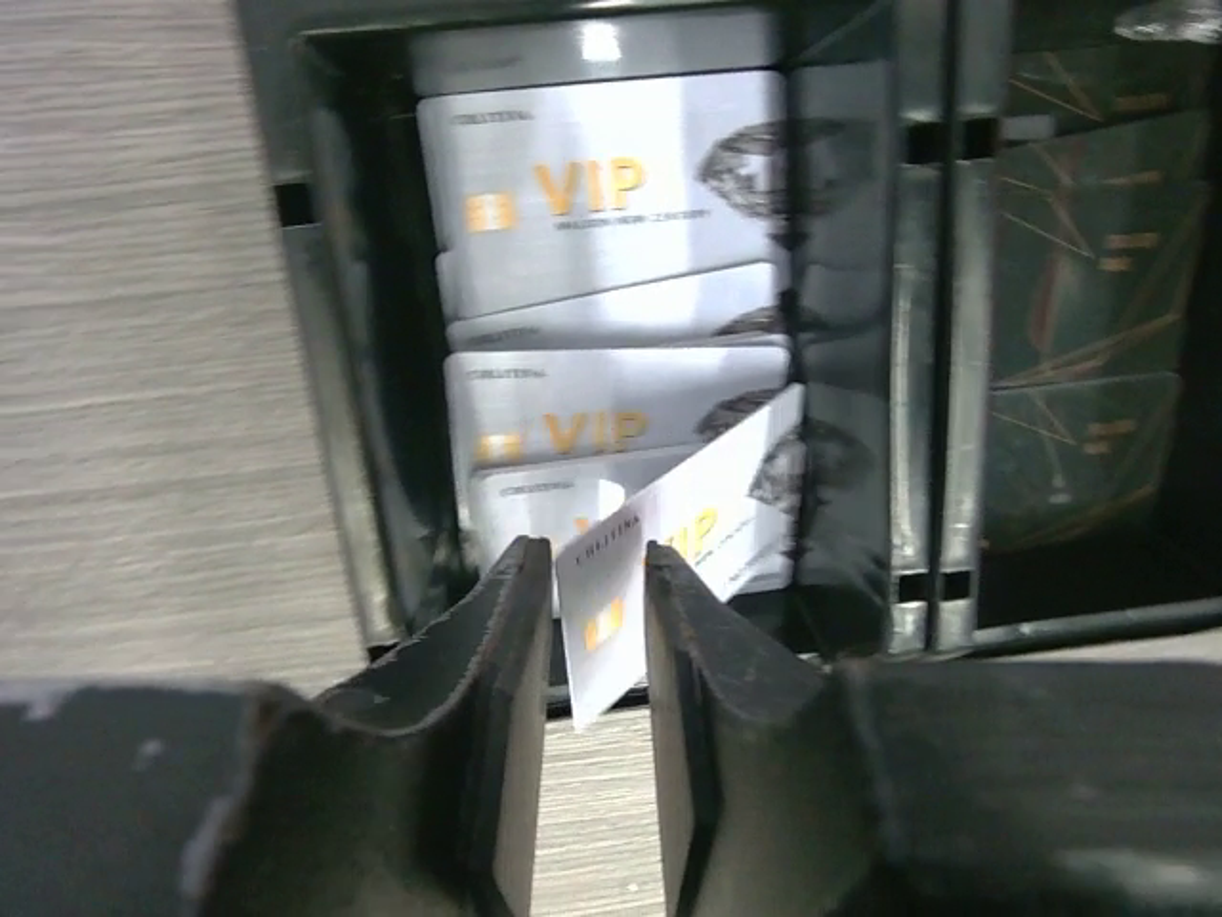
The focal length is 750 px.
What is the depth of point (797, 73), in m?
0.174
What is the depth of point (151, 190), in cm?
19.8
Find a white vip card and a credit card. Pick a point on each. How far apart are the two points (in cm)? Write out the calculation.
White vip card: pixel (583, 190), depth ≈ 18.3 cm
Credit card: pixel (732, 300), depth ≈ 19.3 cm
Gap across the image ≈ 4.6 cm
Depth gap = 19.3 - 18.3 = 1.0 cm
Total distance = sqrt(gap across the image^2 + depth gap^2) = sqrt(4.6^2 + 1.0^2) = 4.7 cm
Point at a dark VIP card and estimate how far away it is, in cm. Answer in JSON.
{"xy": [1075, 457], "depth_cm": 22.9}
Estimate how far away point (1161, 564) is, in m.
0.225
